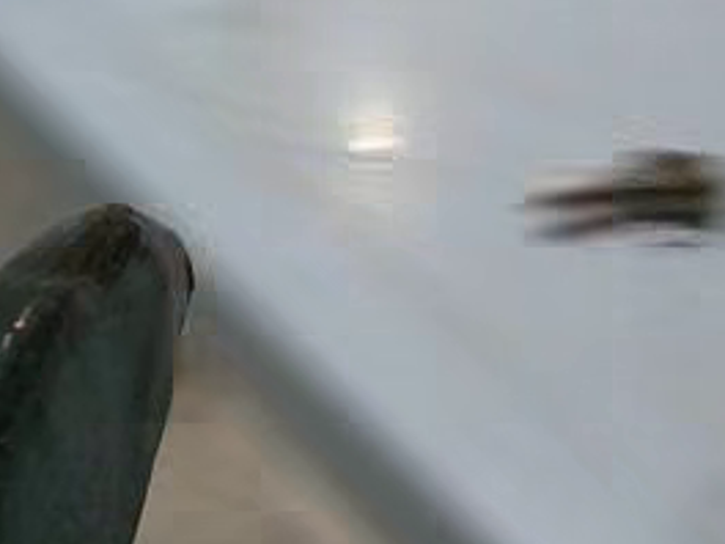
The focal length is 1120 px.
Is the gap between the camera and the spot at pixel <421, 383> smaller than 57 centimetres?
yep
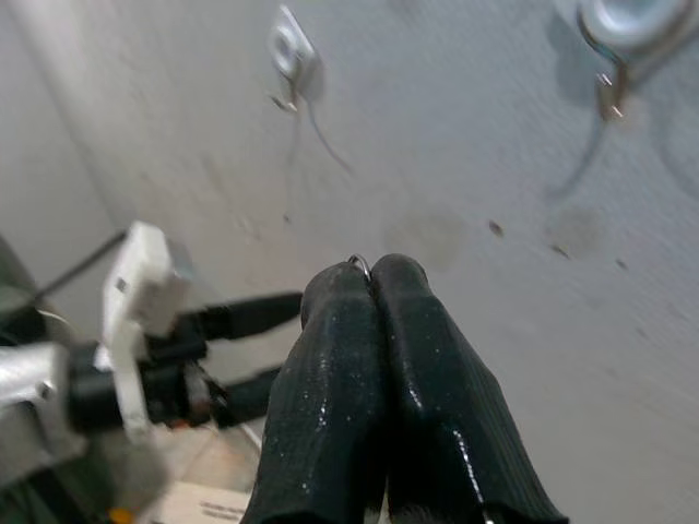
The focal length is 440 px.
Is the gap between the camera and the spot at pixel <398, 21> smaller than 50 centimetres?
yep
